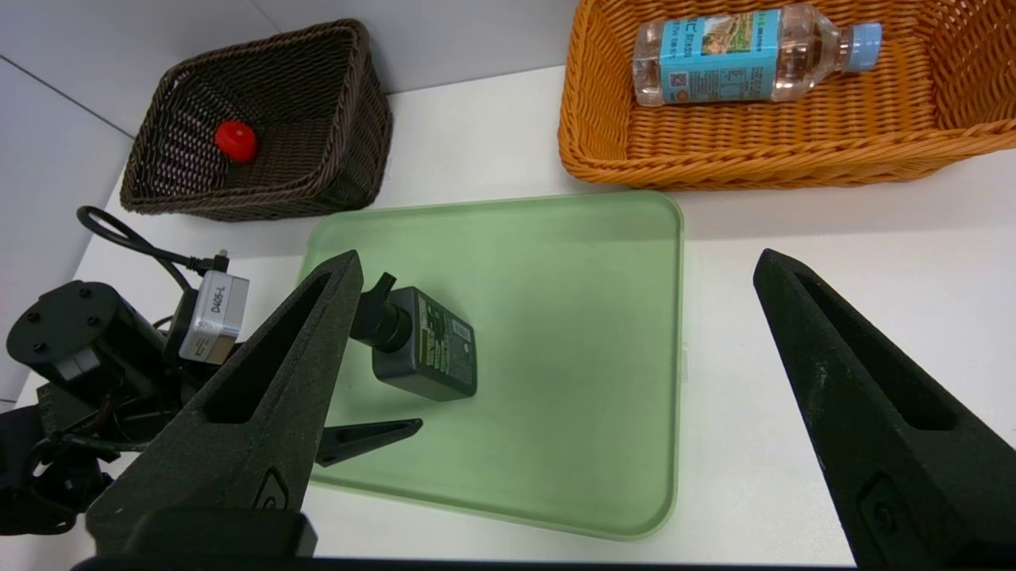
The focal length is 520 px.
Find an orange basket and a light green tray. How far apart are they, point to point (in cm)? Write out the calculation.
Orange basket: at (883, 104), depth ≈ 38.8 cm
Light green tray: at (548, 453), depth ≈ 39.0 cm
Offset across the image ≈ 36.8 cm
Depth offset = 39.0 - 38.8 = 0.2 cm
Distance = √(offset across the image² + depth offset²) = √(36.8² + 0.2²) = 36.8 cm
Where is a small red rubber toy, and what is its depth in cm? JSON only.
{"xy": [234, 136], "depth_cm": 61.1}
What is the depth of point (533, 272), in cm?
45.2
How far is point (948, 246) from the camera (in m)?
0.35
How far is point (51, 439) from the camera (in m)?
0.32
